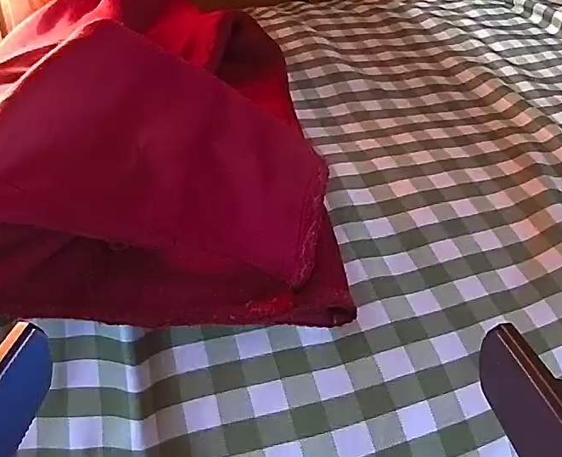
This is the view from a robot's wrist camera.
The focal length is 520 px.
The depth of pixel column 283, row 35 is 0.537 meters.
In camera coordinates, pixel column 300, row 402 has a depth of 0.233 meters.
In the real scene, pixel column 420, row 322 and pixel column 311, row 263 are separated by 0.065 meters, point to point.
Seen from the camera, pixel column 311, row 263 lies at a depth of 0.272 meters.
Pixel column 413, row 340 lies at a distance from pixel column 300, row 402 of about 0.067 meters.
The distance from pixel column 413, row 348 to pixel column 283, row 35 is 0.396 meters.
